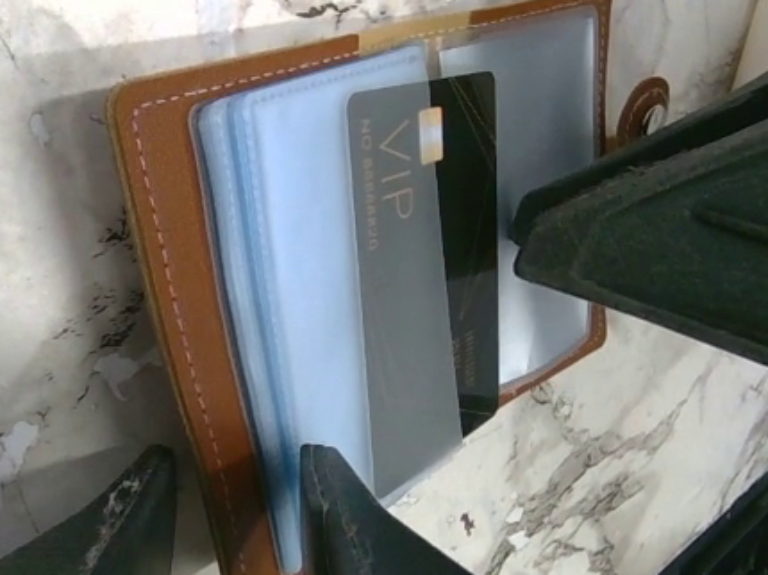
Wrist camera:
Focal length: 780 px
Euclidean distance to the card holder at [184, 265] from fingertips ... 0.04 m.
